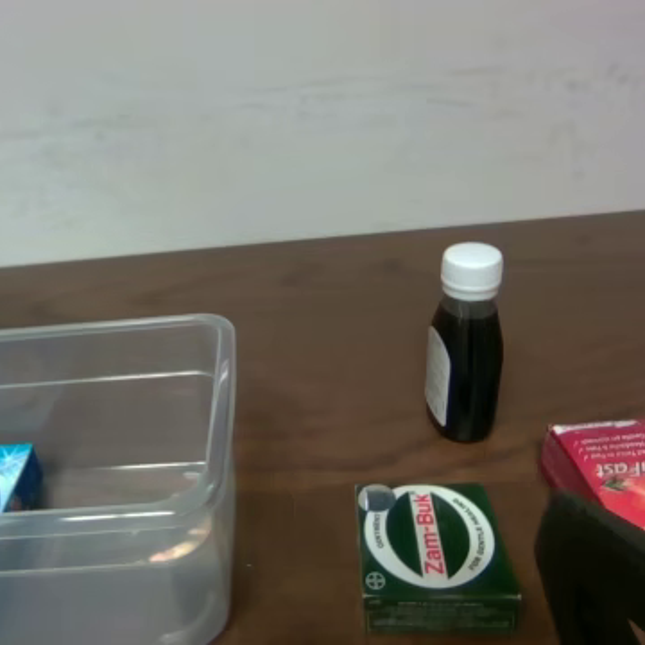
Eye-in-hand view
If the gripper's shell got scuffed by the white cap seen at (472, 260), which side, left or right in the camera's view, would the scuff least likely be on?
Answer: left
Suppose the dark bottle seen at (463, 355) gets nudged to the right in the picture; would it end up more centred?
Answer: no
